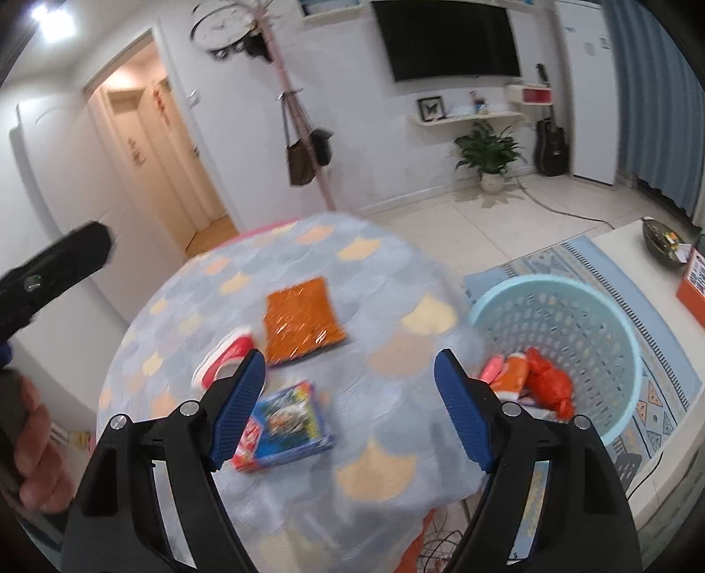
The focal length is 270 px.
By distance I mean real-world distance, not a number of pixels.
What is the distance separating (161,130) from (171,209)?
39.04 inches

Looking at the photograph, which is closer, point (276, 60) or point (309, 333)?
point (309, 333)

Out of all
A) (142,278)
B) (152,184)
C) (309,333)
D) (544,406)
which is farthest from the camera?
(152,184)

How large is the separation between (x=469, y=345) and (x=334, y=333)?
126 mm

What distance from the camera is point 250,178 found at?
5.308 feet

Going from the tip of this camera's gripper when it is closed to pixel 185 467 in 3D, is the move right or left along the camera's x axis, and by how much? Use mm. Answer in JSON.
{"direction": "left", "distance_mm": 41}

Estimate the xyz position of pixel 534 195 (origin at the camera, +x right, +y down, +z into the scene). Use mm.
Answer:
(1346, -672, 1596)

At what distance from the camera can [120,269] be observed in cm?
129.8

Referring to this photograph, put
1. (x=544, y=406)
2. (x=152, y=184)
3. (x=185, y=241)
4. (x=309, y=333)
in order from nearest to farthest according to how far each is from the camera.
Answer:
(x=309, y=333) → (x=544, y=406) → (x=152, y=184) → (x=185, y=241)

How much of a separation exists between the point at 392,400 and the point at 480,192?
78.89 inches

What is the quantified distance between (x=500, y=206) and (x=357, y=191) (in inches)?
39.63

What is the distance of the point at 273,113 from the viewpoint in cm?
137.4

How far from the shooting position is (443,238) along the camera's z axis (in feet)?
4.951

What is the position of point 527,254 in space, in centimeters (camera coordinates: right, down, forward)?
(93.7, -17.4, 123.4)

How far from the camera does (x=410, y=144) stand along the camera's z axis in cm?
163.8

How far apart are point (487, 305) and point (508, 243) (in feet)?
4.083

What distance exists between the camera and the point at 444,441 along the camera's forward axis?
0.537 feet

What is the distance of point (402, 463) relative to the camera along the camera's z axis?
0.159 metres

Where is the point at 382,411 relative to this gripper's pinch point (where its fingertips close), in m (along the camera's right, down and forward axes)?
(0.022, 0.060, 0.065)

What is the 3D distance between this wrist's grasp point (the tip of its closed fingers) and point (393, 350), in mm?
109

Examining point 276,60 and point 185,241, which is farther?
point 185,241

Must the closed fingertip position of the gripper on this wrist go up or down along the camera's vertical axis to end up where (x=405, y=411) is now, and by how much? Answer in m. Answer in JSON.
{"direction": "down", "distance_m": 0.059}

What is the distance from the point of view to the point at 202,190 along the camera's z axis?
2.805m

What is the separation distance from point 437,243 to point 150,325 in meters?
1.428

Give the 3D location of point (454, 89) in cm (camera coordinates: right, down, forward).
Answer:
(70.3, -135.1, 140.5)

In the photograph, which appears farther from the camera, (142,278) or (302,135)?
(142,278)

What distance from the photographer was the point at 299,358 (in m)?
0.254
